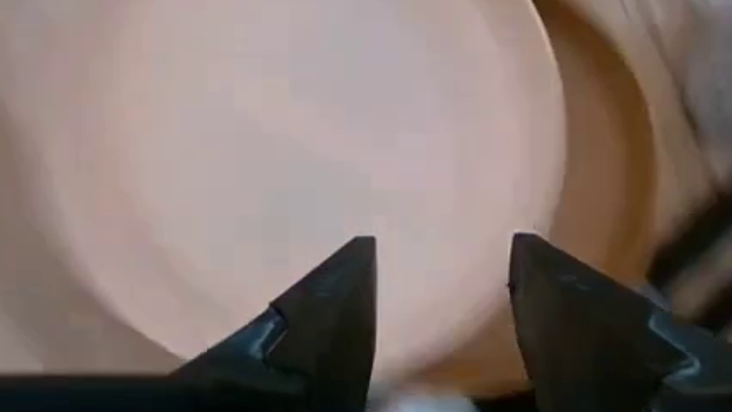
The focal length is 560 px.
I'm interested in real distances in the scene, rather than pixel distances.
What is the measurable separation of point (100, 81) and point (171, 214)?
0.059m

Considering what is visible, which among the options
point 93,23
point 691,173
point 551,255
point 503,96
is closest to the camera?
point 551,255

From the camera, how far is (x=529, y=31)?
26.0 cm

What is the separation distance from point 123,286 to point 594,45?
24.7 cm

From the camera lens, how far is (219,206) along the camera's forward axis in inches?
9.46

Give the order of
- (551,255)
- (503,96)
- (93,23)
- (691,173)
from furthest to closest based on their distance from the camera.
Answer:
(691,173)
(503,96)
(93,23)
(551,255)

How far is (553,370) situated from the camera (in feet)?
0.311

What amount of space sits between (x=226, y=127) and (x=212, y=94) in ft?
0.047

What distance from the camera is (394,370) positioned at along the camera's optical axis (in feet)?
0.844

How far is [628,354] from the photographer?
6.8 cm

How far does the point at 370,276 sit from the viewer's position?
8.7 cm

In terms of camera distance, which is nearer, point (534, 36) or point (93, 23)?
point (93, 23)

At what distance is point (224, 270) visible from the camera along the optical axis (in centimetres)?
24.5

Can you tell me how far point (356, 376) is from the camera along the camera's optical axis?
8.1 centimetres

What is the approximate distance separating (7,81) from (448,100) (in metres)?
0.178

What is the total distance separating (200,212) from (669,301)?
0.267 metres

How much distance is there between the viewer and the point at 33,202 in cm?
21.8

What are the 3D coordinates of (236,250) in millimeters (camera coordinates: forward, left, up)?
(245, 55, -19)

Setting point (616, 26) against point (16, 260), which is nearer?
point (16, 260)

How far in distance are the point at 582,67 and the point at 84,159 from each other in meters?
0.232

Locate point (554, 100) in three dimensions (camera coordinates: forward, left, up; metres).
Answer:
(0.265, -0.093, 0.052)

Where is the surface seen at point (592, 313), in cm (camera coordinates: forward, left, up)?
(7.7, -3.2, -1.5)
